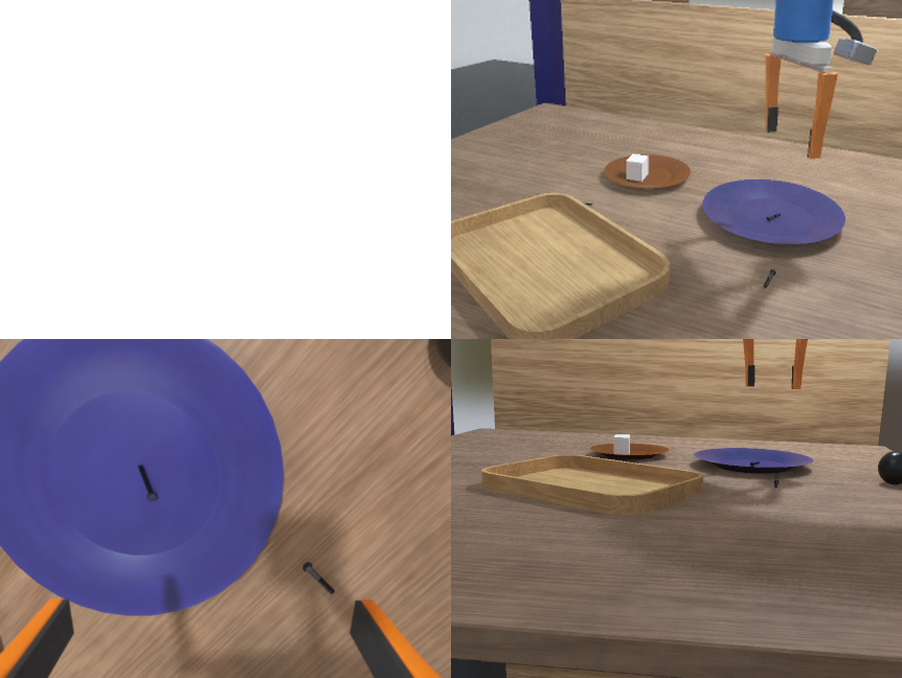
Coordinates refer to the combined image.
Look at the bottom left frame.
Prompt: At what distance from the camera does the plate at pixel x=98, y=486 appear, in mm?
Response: The distance between the lens and the plate at pixel x=98, y=486 is 260 millimeters.

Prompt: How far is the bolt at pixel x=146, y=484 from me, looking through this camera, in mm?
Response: The camera sees the bolt at pixel x=146, y=484 at a depth of 255 millimeters.

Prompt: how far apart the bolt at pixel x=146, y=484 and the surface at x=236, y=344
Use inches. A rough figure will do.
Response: The real-world distance between the bolt at pixel x=146, y=484 and the surface at x=236, y=344 is approximately 5 inches.

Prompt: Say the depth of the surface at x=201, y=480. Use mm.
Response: The camera sees the surface at x=201, y=480 at a depth of 262 millimeters.

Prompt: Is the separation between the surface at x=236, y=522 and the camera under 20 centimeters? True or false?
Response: false

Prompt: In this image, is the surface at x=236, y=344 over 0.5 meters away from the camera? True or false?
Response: false

